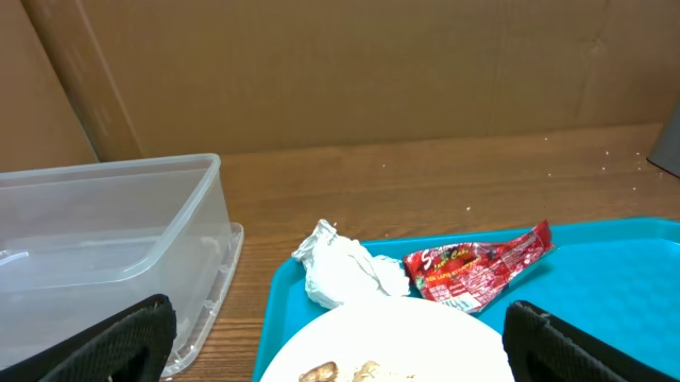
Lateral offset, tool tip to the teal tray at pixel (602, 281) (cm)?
22.9cm right.
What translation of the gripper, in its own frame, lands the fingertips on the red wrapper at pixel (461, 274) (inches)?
4.2in right, 5.1in down and 6.8in forward.
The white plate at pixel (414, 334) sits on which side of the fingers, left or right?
Right.
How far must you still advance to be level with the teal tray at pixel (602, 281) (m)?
Approx. 0.163m.
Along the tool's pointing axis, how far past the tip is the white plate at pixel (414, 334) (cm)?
Approx. 11.2cm.
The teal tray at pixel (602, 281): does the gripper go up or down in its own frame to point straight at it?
Down.
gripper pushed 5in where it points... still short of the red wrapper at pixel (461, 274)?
Yep.
